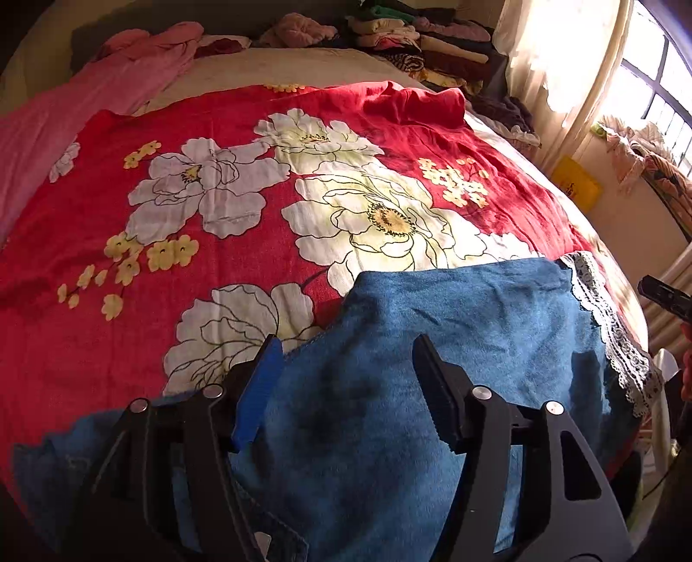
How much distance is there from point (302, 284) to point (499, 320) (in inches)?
5.41

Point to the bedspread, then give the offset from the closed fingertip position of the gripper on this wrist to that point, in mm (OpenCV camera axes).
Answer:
(216,259), offset (-90, -46, 40)

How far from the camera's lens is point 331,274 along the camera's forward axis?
17.8cm

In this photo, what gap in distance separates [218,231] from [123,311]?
3.77 inches

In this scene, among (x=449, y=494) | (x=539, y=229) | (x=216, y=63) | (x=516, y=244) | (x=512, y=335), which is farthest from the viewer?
(x=216, y=63)

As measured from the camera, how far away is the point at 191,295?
153mm

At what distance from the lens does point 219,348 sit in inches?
5.43

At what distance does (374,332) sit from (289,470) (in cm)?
8.5

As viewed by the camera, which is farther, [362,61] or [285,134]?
[362,61]

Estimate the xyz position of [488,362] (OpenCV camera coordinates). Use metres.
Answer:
(0.091, 0.055, 0.145)

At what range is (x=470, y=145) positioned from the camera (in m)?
0.355

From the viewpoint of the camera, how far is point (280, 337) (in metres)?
0.148

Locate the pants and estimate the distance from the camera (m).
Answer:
(454, 346), 0.148 m

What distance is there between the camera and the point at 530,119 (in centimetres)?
109.7

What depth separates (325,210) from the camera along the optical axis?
214 mm

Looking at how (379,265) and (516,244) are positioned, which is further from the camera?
(516,244)

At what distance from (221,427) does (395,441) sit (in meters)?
0.090

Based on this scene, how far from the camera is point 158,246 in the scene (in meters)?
0.168

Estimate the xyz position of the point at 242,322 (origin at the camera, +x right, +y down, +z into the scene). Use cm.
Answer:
(-6.1, 2.8, 14.9)
